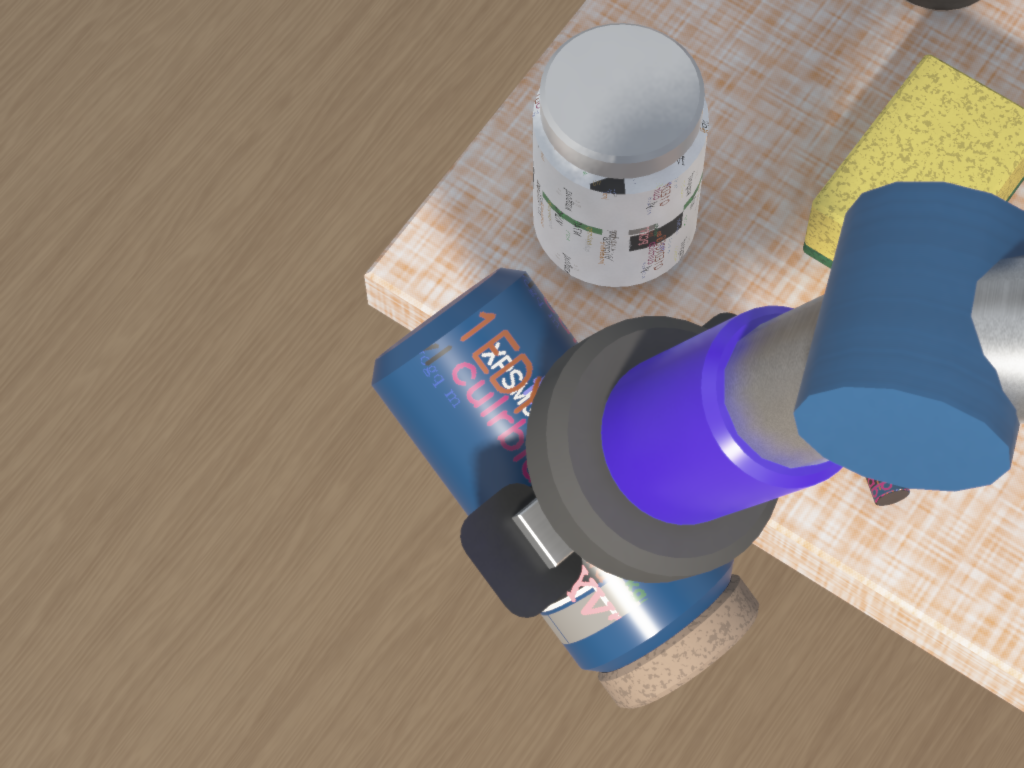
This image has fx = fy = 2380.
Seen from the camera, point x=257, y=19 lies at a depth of 207.8cm.
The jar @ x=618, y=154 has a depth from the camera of 87.4cm.
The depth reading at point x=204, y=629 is 183.9cm.
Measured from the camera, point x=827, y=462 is 66.4cm away.
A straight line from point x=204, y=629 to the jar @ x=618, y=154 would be 104.0cm long.
